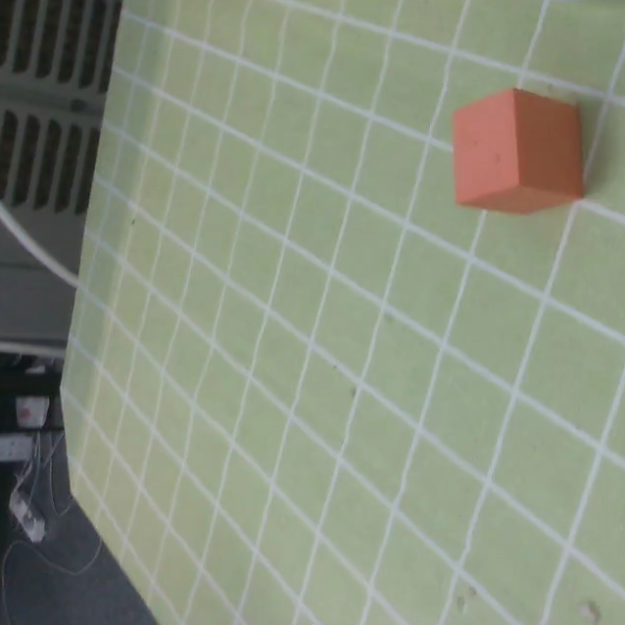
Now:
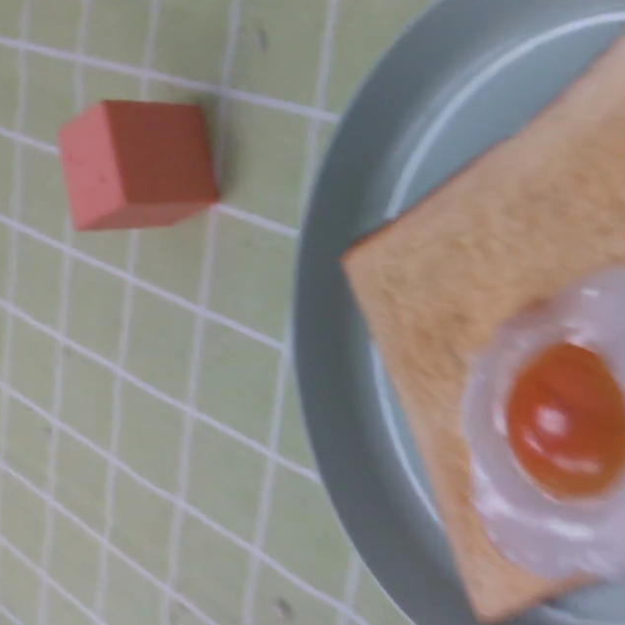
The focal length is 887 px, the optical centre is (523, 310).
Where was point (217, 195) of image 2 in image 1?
[583, 192]
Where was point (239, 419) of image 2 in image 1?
[565, 405]
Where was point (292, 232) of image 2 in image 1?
out of view
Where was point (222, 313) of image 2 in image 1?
[565, 303]
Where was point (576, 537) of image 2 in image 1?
out of view
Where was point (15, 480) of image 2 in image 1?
[306, 429]
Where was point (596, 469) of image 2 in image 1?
out of view
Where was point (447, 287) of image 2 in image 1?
out of view
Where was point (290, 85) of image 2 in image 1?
out of view
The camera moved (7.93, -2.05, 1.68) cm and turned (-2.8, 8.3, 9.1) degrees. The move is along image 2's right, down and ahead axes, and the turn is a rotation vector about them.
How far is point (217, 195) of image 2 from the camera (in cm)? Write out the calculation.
Match in image 1: (583, 192)
Lens distortion: small
Without the rotation = (583, 192) rotated by (2.8, -8.3, -9.1) degrees = (432, 149)
Disparity in x = 432 - 217 = 215 px
Pixels from centre = 432 - 523 = -91 px
Depth = (focal length * move right - pixels from centre * move ahead) / disparity = (887 * 7.93 - (-91) * 1.68) / 215 = (7033.91 - (-152.88)) / 215 = 7186.79 / 215 = 33.4 cm
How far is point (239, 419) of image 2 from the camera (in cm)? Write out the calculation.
Match in image 1: (565, 405)
Lens distortion: small
Without the rotation = (565, 405) rotated by (2.8, -8.3, -9.1) degrees = (448, 364)
Disparity in x = 448 - 239 = 209 px
Pixels from centre = 448 - 523 = -75 px
Depth = (focal length * move right - pixels from centre * move ahead) / disparity = (887 * 7.93 - (-75) * 1.68) / 209 = (7033.91 - (-126)) / 209 = 7159.91 / 209 = 34.3 cm
